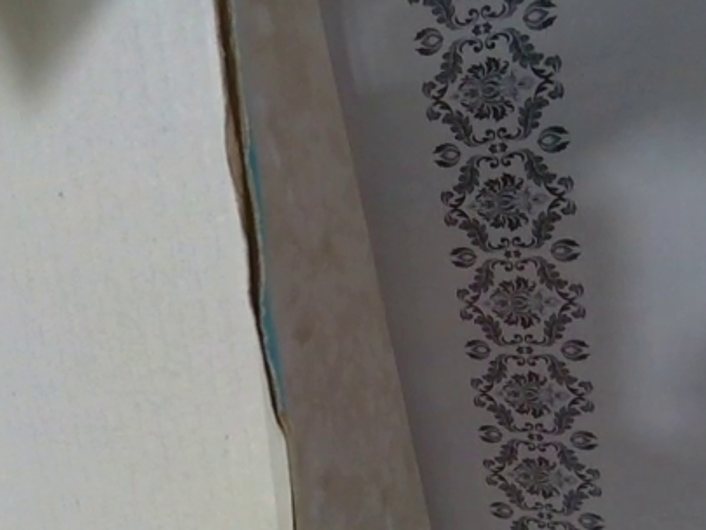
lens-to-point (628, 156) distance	351 mm.
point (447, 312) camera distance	421 mm.
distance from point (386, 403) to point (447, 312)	66 mm.
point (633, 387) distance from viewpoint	390 mm.
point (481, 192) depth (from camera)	387 mm.
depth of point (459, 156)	385 mm.
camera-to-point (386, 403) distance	404 mm.
